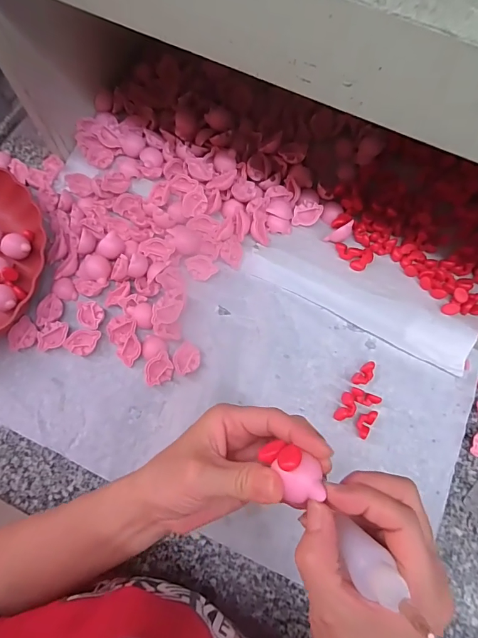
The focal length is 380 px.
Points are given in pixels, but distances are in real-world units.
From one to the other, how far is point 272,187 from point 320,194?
5.8cm

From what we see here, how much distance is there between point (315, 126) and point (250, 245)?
18.6 centimetres

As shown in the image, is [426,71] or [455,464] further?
[455,464]

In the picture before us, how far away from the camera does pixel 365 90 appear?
225mm

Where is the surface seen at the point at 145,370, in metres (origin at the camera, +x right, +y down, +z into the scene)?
(-0.099, 0.055, 0.404)

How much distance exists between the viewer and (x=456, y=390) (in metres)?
0.42

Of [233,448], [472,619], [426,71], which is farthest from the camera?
[472,619]

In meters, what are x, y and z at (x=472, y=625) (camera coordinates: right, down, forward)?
(0.217, 0.286, 0.355)

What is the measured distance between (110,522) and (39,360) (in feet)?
0.72

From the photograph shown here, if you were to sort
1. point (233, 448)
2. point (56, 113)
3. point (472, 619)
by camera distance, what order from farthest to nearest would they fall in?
point (56, 113)
point (472, 619)
point (233, 448)

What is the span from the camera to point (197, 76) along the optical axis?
0.50 metres

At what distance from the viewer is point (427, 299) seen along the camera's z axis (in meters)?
0.43

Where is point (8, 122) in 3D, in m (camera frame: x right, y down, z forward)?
(-0.312, -0.265, 0.516)

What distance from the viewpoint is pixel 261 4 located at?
208 mm

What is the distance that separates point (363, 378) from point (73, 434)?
12.25 inches

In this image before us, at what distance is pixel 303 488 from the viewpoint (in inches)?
8.16

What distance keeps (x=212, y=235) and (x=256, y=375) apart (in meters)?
0.17

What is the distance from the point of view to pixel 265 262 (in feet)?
1.47

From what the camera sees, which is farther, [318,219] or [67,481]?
[318,219]

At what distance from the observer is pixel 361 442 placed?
0.40 m

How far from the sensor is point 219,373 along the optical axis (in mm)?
414

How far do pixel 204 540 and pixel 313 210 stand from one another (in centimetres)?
37.3

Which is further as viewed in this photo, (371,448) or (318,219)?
(318,219)
